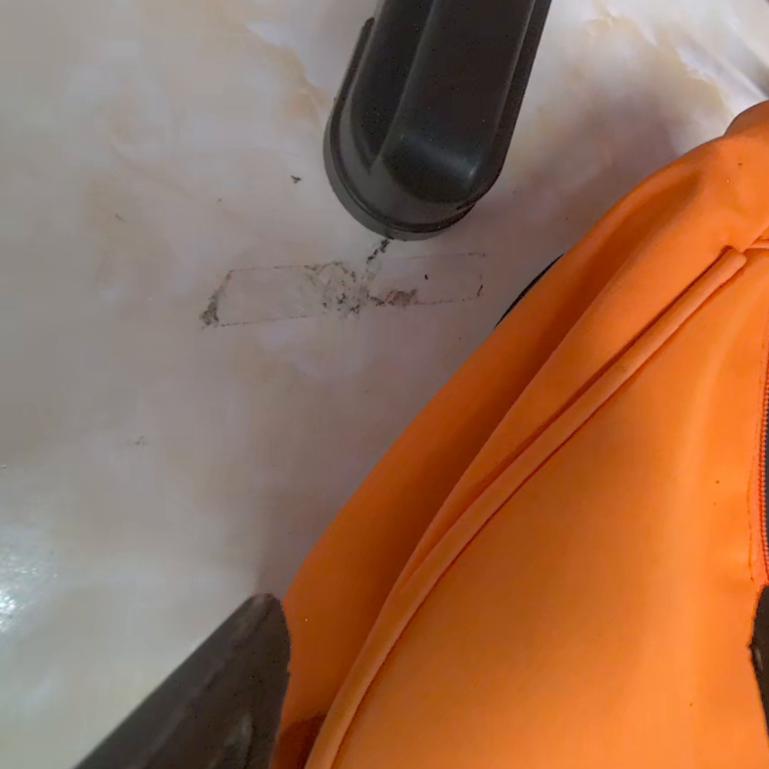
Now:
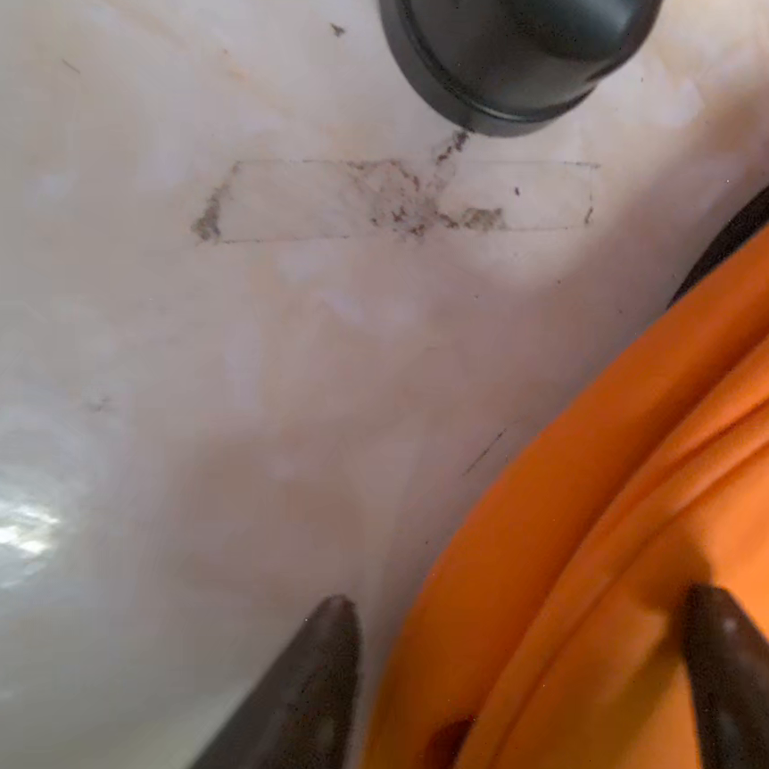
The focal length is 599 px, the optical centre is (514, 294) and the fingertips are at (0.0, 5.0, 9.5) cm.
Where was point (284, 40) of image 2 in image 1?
[259, 189]
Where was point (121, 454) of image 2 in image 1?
[153, 474]
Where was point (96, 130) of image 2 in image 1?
[137, 258]
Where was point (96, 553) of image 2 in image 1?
[135, 543]
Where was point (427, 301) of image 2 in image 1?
[363, 358]
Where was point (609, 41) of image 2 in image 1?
[465, 188]
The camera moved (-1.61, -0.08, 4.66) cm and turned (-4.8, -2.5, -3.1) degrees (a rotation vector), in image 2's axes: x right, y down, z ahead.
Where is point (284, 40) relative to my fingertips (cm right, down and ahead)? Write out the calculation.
In image 1: (259, 189)
Lens distortion: small
Corrected for the turn = (259, 189) rotated by (4.8, 2.5, 3.1) degrees = (292, 126)
Parallax in y = 126 - 40 = 86 px
Pixels from centre = 126 - 294 = -168 px
Depth = (focal length * move down - pixels from centre * move ahead) / parallax = (599 * (-0.08) - (-168) * 4.66) / 86 = (-47.92 - (-782.88)) / 86 = 734.96 / 86 = 8.5 cm
Right of the camera ~ -3.3 cm
Down from the camera ~ -3.4 cm
From the fingertips = (right, down, depth) - fingertips = (-3.3, -3.4, 8.5) - (0.0, 5.0, 9.5) = (-3.3, -8.4, -1.0) cm
Would closing now pinch that exact spot? no
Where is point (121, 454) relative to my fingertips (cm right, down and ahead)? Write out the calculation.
In image 1: (153, 474)
Lens distortion: small
Corrected for the turn = (153, 474) rotated by (4.8, 2.5, 3.1) degrees = (187, 399)
Parallax in x = 187 - 121 = 66 px
Pixels from centre = 187 - 514 = -327 px
Depth = (focal length * move right - pixels from centre * move ahead) / parallax = (599 * (-1.61) - (-327) * 4.66) / 66 = (-964.39 - (-1523.82)) / 66 = 559.43 / 66 = 8.5 cm
Right of the camera ~ -5.6 cm
Down from the camera ~ 2.1 cm
From the fingertips = (right, down, depth) - fingertips = (-5.6, 2.1, 8.5) - (0.0, 5.0, 9.5) = (-5.6, -2.9, -1.0) cm
Would closing now pinch that exact spot? no
